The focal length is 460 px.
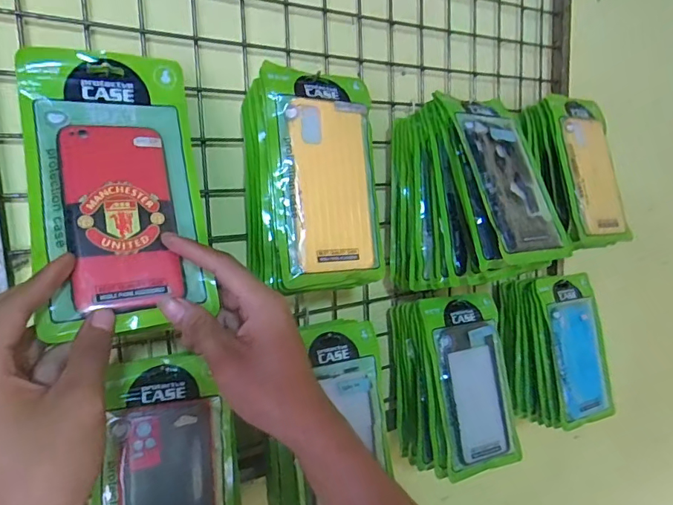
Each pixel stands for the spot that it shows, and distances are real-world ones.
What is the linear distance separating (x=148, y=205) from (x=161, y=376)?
0.162m

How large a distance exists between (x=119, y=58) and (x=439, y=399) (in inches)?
18.91

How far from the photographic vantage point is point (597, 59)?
1.040 meters

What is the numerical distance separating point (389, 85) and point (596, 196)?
1.035ft

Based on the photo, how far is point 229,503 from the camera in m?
0.408

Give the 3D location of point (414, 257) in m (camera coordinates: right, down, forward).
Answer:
(0.095, 0.006, 0.570)

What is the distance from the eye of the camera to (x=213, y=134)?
1.624ft

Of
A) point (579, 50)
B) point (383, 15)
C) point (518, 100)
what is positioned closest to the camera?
point (383, 15)

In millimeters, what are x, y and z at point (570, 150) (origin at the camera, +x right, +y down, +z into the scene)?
(323, -141, 639)

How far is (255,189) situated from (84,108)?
6.66 inches

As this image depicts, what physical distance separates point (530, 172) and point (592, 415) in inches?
15.31

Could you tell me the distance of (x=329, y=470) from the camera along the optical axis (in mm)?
314

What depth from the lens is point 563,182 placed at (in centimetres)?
63.7

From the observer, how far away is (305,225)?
42.2 centimetres

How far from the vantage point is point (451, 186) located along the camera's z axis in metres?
0.517

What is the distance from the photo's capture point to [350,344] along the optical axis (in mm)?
497

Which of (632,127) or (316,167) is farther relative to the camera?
(632,127)

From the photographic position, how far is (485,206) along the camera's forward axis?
477mm

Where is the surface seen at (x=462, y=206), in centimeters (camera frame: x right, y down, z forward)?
(13.8, -5.1, 50.6)

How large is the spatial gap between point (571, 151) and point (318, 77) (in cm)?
38.9

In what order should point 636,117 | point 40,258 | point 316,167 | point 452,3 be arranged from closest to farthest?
point 40,258 < point 316,167 < point 452,3 < point 636,117

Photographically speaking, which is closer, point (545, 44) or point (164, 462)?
point (164, 462)

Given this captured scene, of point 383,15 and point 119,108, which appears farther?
point 383,15
